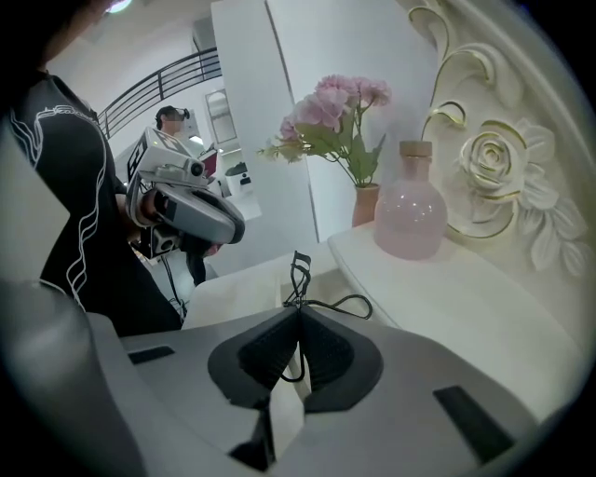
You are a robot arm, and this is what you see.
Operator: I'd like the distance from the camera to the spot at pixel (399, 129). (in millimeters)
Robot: 155 millimeters
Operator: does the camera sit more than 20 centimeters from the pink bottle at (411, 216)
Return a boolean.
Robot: False
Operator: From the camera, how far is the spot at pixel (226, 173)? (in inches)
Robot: 64.0 inches
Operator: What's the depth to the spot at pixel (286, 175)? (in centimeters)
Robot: 58.2 centimeters
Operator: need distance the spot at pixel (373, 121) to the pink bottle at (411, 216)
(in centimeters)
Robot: 19.1 centimeters
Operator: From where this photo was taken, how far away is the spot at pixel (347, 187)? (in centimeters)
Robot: 37.1 centimeters
